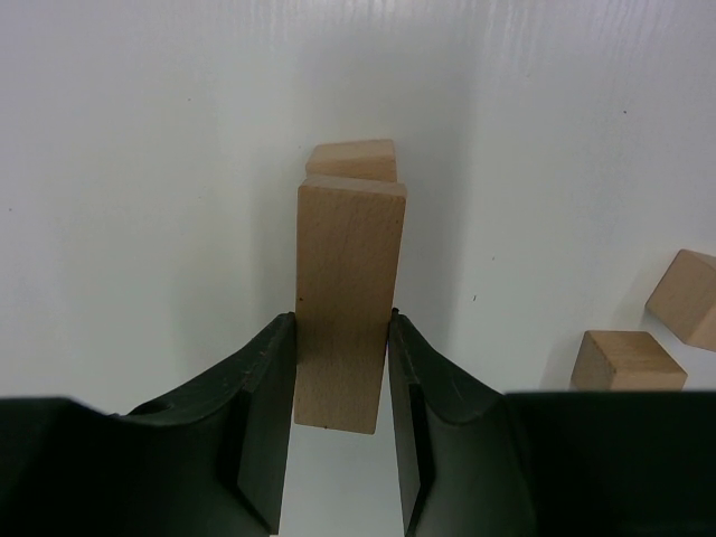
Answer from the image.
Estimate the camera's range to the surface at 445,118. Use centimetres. Depth: 16.1 cm.
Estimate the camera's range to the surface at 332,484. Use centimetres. Depth: 25.5 cm.
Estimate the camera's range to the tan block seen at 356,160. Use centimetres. Depth: 14.0 cm.
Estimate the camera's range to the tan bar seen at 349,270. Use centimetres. Depth: 12.8 cm.
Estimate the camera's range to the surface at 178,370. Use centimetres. Depth: 22.1 cm.
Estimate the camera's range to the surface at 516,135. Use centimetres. Depth: 16.3 cm.
